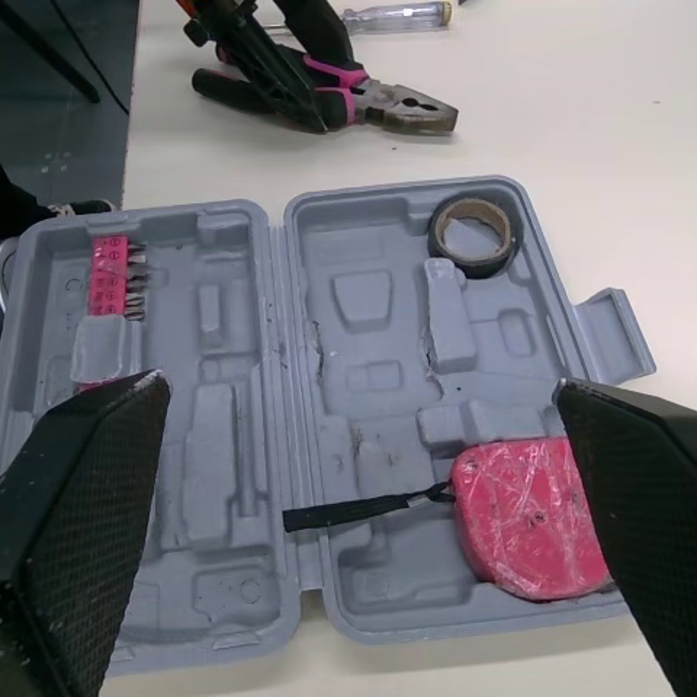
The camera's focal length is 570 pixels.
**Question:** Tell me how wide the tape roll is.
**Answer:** 41 mm

